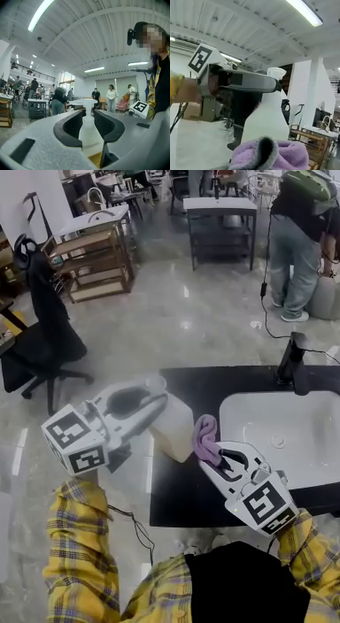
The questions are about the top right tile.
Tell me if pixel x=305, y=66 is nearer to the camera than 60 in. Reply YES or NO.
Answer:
NO
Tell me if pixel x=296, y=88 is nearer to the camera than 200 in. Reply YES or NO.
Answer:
YES
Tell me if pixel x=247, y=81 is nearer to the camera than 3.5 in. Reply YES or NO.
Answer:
NO
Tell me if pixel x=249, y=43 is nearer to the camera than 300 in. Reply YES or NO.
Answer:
YES
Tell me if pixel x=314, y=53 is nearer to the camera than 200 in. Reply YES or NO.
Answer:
YES
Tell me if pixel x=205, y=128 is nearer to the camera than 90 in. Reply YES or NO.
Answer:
NO
